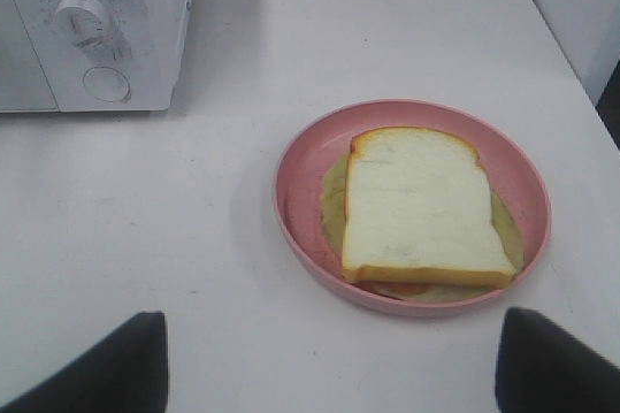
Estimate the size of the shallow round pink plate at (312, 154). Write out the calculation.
Real span ≈ 20.6 cm
Edge pixels: (275, 208), (549, 208)
Apparent span = 549 − 275 = 274 px
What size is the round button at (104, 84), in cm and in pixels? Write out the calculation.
Real span ≈ 3.6 cm
Edge pixels: (84, 84), (129, 84)
Apparent span = 129 − 84 = 45 px
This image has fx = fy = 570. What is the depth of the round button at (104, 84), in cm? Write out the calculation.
Distance = focal length × real span / apparent span = 570 × 3.6 / 45 = 45.6 cm
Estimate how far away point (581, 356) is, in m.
0.096
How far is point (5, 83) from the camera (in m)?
0.474
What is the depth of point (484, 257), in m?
0.374
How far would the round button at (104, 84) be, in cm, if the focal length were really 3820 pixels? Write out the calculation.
Distance = focal length × real span / apparent span = 3820 × 3.6 / 45 = 305.6 cm
